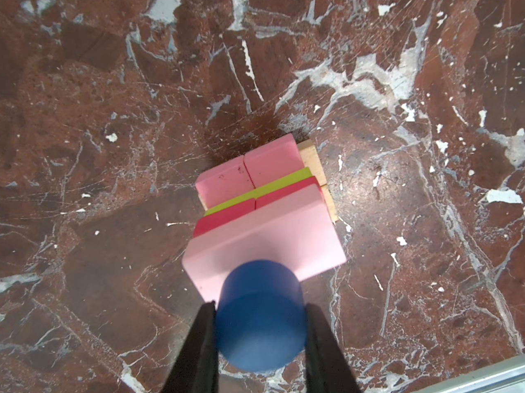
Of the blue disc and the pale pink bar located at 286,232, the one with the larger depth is the pale pink bar.
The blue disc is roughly 2.8 cm across.
